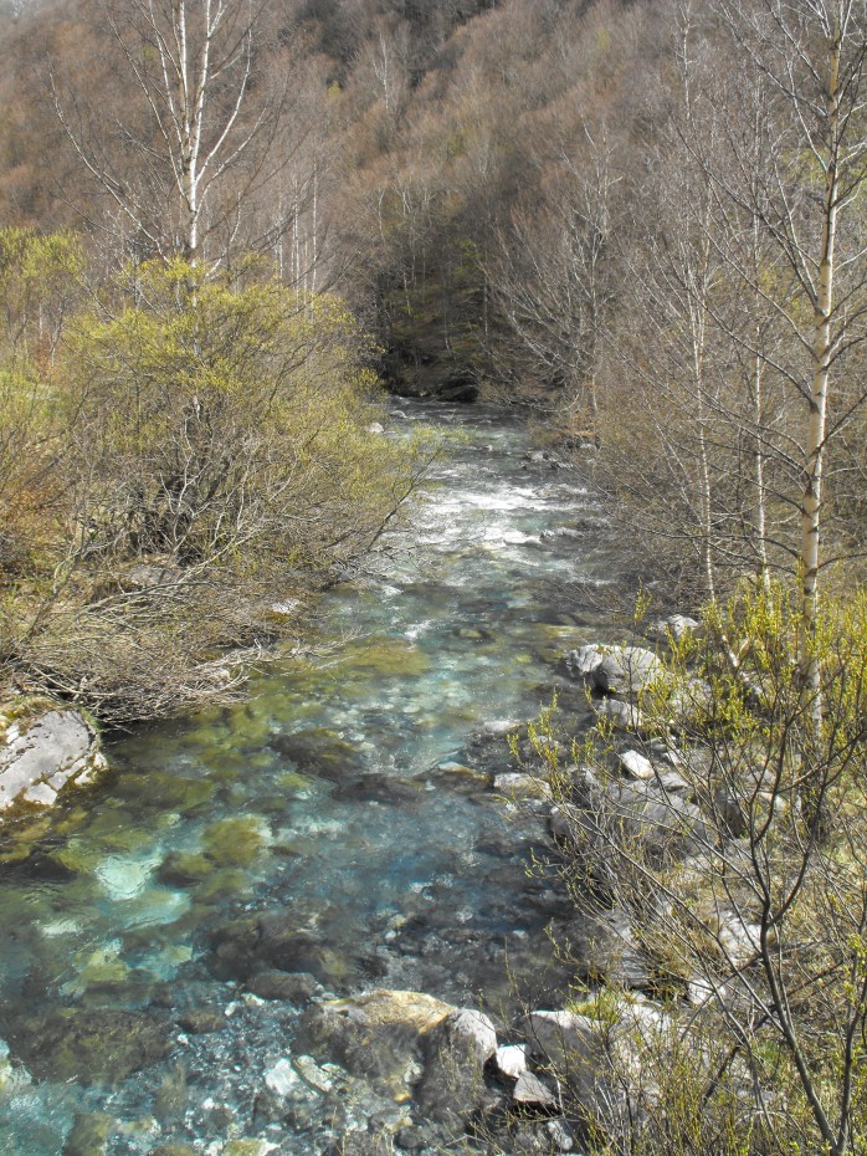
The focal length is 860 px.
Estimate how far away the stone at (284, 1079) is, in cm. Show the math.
Edge pixels: (268, 1088), (294, 1068)
Real span ≈ 16.9 cm
Span in pixels = sqrt((294 - 268)^2 + (1088 - 1068)^2) = 33 px
Depth = focal length * real span / span in pixels = 860 * 16.9 / 33 = 440.4 cm
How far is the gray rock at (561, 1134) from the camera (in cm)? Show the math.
Edge pixels: (552, 1119), (568, 1152)
Real span ≈ 16.4 cm
Span in pixels = sqrt((568 - 552)^2 + (1152 - 1119)^2) = 37 px
Depth = focal length * real span / span in pixels = 860 * 16.4 / 37 = 381.2 cm
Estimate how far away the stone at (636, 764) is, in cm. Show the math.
Edge pixels: (620, 765), (652, 765)
Real span ≈ 25.9 cm
Span in pixels = 652 - 620 = 32 px
Depth = focal length * real span / span in pixels = 860 * 25.9 / 32 = 696.1 cm
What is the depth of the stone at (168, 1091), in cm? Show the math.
Edge pixels: (181, 1061), (160, 1120)
Real span ≈ 31.9 cm
Span in pixels = sqrt((181 - 160)^2 + (1120 - 1061)^2) = 63 px
Depth = focal length * real span / span in pixels = 860 * 31.9 / 63 = 435.5 cm
